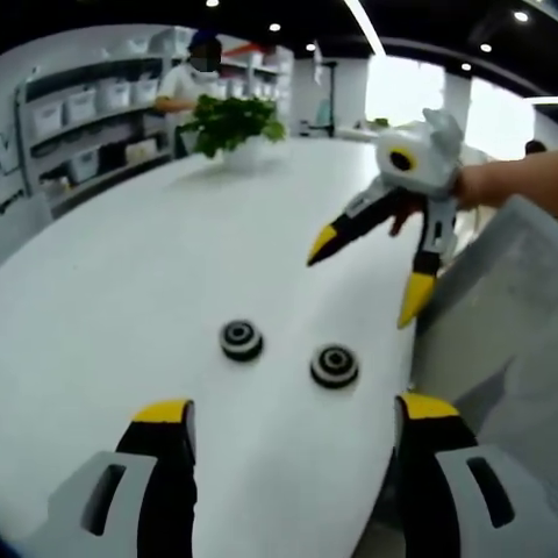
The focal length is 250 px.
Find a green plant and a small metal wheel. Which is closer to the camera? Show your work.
Green plant: pixel (226, 122), depth ≈ 64.1 cm
Small metal wheel: pixel (241, 340), depth ≈ 22.8 cm
Comparison: 22.8 < 64.1
Closer to the camera: small metal wheel
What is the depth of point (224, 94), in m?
2.344
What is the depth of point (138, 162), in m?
1.761
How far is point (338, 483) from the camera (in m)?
0.142
